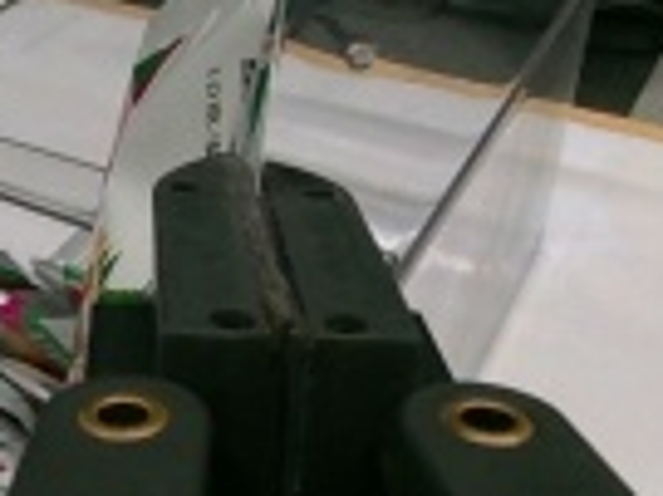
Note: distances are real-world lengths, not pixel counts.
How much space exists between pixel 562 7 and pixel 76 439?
277 millimetres

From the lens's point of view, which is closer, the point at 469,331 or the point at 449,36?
the point at 469,331

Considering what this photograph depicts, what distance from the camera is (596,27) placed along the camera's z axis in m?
2.042

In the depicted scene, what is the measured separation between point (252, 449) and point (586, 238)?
0.348 meters

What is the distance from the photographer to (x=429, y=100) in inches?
15.63

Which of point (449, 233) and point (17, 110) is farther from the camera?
point (17, 110)

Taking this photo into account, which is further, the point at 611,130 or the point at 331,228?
the point at 611,130

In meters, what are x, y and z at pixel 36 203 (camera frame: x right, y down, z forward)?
(-0.064, -0.010, 0.224)

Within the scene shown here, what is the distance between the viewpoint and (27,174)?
0.780ft

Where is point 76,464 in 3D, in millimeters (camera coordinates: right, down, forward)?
(-16, 14, 66)

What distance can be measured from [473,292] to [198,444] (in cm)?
24.1

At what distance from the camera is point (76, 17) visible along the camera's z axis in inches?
13.51

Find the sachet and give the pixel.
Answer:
(213, 56)

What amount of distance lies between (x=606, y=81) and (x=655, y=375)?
62.46 inches

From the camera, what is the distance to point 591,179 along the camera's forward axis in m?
0.448

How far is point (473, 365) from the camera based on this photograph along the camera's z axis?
0.343 meters

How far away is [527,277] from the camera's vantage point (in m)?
0.396

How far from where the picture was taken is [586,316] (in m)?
0.382
